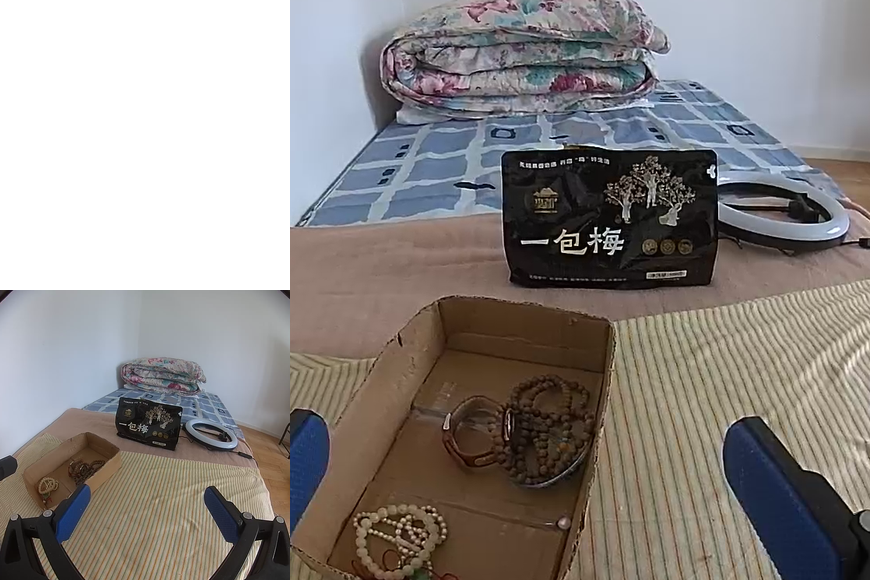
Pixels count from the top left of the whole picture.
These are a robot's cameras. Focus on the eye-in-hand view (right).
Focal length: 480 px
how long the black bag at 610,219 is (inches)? 9.3 in.
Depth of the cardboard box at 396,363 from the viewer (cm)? 38.3 cm.
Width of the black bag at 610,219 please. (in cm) 15.1 cm.
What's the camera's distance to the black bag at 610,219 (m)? 0.510 m.
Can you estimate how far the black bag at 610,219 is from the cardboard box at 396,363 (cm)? 27.2 cm.
